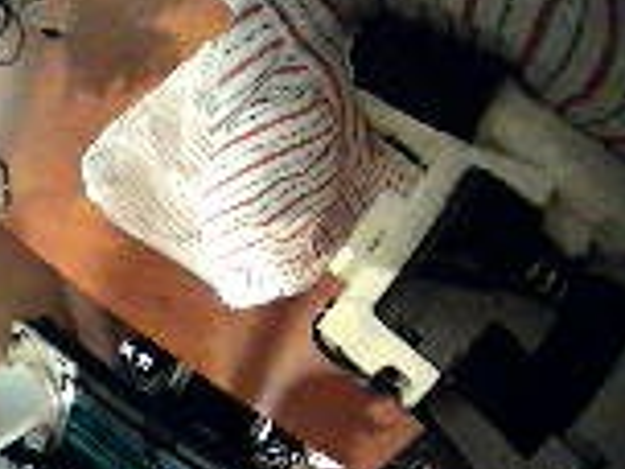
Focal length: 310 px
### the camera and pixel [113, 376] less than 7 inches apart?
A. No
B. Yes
A. No

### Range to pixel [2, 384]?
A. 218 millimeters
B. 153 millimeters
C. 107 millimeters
A. 218 millimeters

